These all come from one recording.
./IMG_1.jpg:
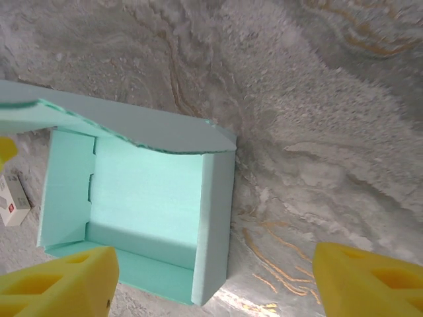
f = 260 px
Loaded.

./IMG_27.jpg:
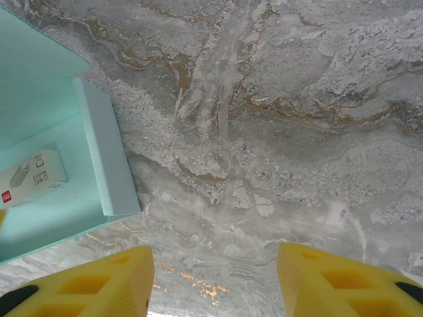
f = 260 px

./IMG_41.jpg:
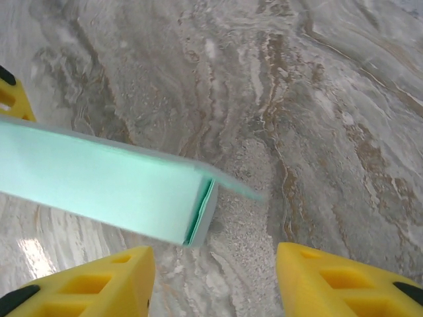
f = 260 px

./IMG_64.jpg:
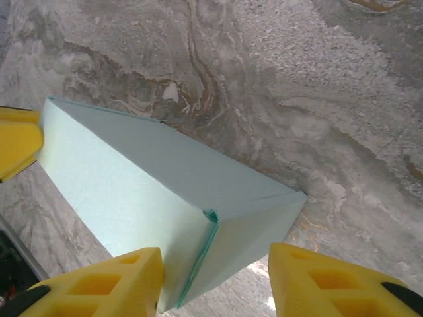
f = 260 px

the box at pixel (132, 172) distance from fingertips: 5.0 centimetres
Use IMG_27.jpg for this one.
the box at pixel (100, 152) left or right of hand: left
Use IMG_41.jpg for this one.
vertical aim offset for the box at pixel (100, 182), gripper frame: up 0.9 centimetres
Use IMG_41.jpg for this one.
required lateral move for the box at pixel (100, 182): left
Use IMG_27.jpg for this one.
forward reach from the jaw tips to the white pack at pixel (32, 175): 11.2 centimetres
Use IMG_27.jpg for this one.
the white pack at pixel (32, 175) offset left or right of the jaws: left 14.6 centimetres
